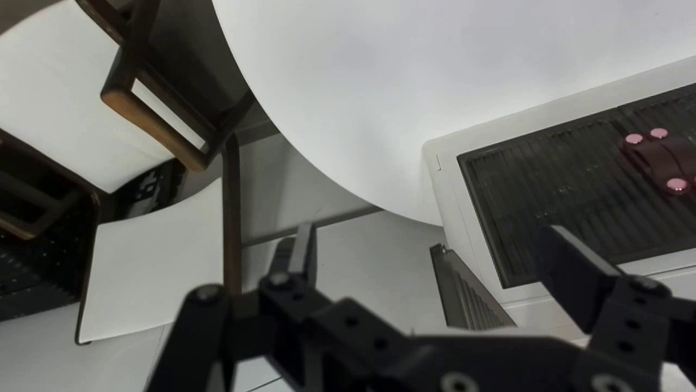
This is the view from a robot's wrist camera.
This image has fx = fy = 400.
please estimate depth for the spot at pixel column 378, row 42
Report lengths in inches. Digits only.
18.6
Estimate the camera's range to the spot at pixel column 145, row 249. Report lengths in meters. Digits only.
1.017
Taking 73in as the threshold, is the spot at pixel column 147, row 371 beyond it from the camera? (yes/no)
no
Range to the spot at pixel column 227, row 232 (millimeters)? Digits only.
921
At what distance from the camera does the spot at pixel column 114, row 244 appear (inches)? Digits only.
42.0
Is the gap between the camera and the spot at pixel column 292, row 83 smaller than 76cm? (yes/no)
yes
